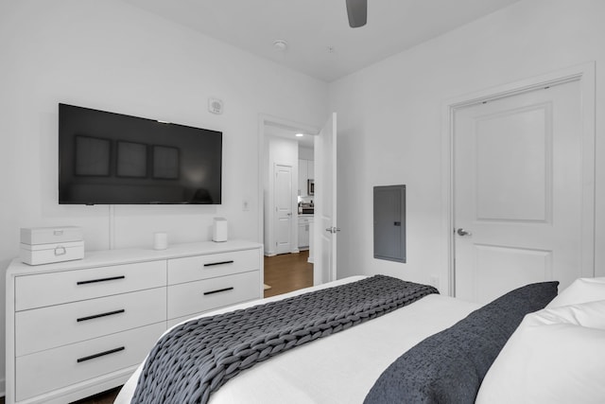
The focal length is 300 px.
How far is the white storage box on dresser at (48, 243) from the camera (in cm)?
177.9
